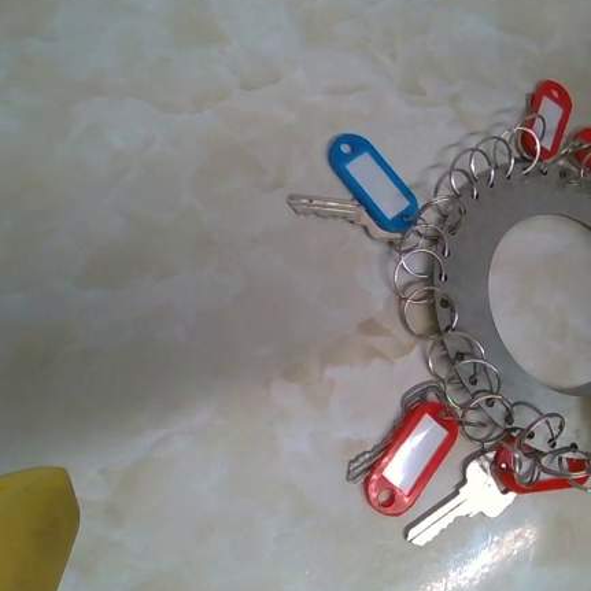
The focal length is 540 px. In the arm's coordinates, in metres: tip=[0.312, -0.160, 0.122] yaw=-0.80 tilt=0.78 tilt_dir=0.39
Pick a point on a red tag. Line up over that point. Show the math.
Red tag: at (424, 438)
Where the gripper would land: (239, 468)
Error right in the image ≈ 0.072 m
Error up in the image ≈ 0.011 m
Image right, in the arm's axes = (cos(yaw), sin(yaw)) = (cos(-0.80), sin(-0.80)) = (0.697, -0.717)
Image up, in the arm's axes = (-sin(yaw), cos(yaw)) = (0.717, 0.697)
Move = error right * image right + error up * image up = 0.072 * (0.697, -0.717) + 0.011 * (0.717, 0.697) = (0.058, -0.044) m
New position = tip + move = (0.312, -0.160) + (0.058, -0.044) = (0.370, -0.204) m
Distance to move = sqrt(0.058^2 + (-0.044)^2) = 0.073 m
Lined up already (within 0.02 m)? 0.073 >= 0.02, so no
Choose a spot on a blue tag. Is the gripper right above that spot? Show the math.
Blue tag: at (359, 166)
Where the gripper would land: (239, 468)
Error right in the image ≈ 0.044 m
Error up in the image ≈ 0.124 m
Image right, in the arm's axes = (cos(yaw), sin(yaw)) = (cos(-0.80), sin(-0.80)) = (0.697, -0.717)
Image up, in the arm's axes = (-sin(yaw), cos(yaw)) = (0.717, 0.697)
Move = error right * image right + error up * image up = 0.044 * (0.697, -0.717) + 0.124 * (0.717, 0.697) = (0.120, 0.055) m
New position = tip + move = (0.312, -0.160) + (0.120, 0.055) = (0.432, -0.105) m
Distance to move = sqrt(0.120^2 + 0.055^2) = 0.132 m
Lined up (within 0.02 m)? 0.132 >= 0.02, so no
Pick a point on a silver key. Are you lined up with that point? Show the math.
Silver key: at (479, 495)
Where the gripper would land: (239, 468)
Error right in the image ≈ 0.098 m
Error up in the image ≈ -0.011 m
Image right, in the arm's axes = (cos(yaw), sin(yaw)) = (cos(-0.80), sin(-0.80)) = (0.697, -0.717)
Image up, in the arm's axes = (-sin(yaw), cos(yaw)) = (0.717, 0.697)
Move = error right * image right + error up * image up = 0.098 * (0.697, -0.717) + (-0.011) * (0.717, 0.697) = (0.060, -0.078) m
New position = tip + move = (0.312, -0.160) + (0.060, -0.078) = (0.372, -0.238) m
Distance to move = sqrt(0.060^2 + (-0.078)^2) = 0.098 m
Lined up (within 0.02 m)? 0.098 >= 0.02, so no
